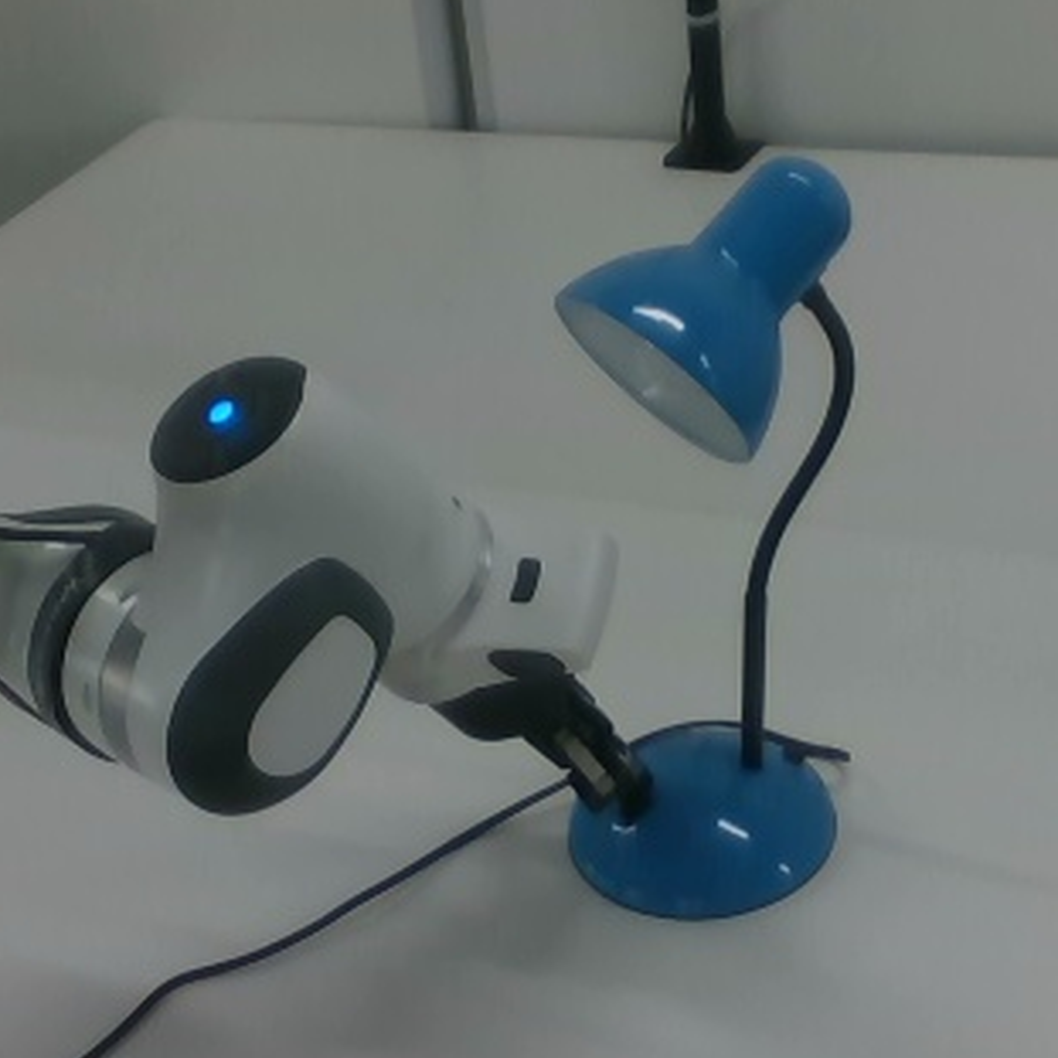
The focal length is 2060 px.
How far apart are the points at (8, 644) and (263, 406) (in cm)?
16.1
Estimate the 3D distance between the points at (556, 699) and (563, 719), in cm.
1.4
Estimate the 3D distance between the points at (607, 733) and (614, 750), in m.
0.01
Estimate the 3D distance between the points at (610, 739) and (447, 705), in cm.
11.4
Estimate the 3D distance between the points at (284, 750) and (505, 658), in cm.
11.4
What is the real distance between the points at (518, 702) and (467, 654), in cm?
6.4
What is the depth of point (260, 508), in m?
0.80
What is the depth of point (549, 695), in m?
0.94
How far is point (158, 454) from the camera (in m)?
0.82
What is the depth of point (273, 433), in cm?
79.6
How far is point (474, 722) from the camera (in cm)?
94.5
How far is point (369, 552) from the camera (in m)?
0.83
